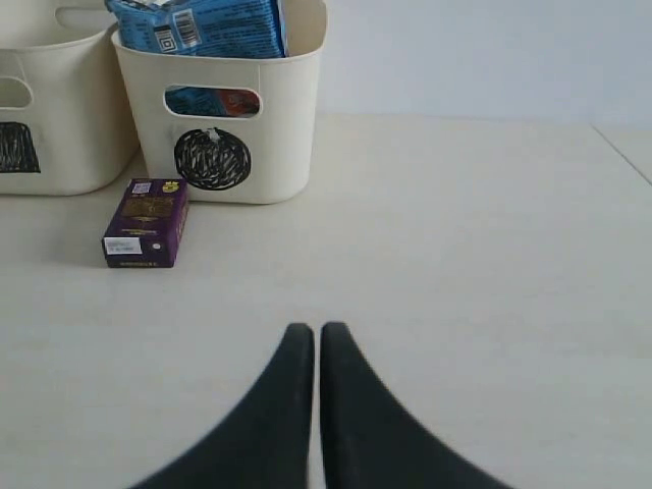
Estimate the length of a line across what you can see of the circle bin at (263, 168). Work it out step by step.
Physical size ≈ 15.6 cm
Edge pixels: (138, 128), (316, 94)
Size in the image = √((316 - 138)² + (128 - 94)²) = 181 px
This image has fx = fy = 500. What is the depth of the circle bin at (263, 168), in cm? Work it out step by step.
Distance from the camera = focal length · physical size / size in the image = 500 · 15.6 / 181 = 43.1 cm
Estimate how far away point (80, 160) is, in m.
0.46
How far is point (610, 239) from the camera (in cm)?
45.0
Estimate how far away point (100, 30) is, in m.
0.60
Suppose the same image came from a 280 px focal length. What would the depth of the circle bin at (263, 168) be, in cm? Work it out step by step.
Distance from the camera = focal length · physical size / size in the image = 280 · 15.6 / 181 = 24.1 cm
